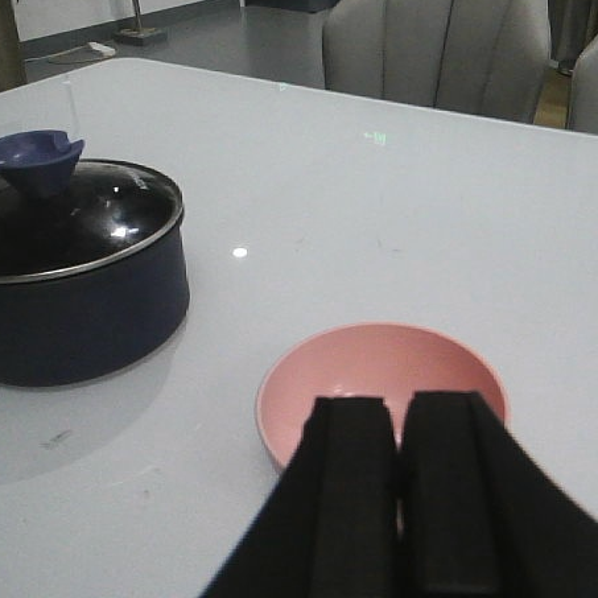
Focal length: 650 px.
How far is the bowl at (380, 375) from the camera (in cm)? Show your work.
Physical span ≈ 13.6 cm
Edge pixels: (256, 409), (483, 360)
Span in pixels = √((483 − 256)² + (409 − 360)²) = 232 px
Distance = focal length × physical span ÷ span in pixels = 650 × 13.6 ÷ 232 = 38.1 cm
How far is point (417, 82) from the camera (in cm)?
141.7
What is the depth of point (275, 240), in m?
0.603
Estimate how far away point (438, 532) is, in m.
0.081
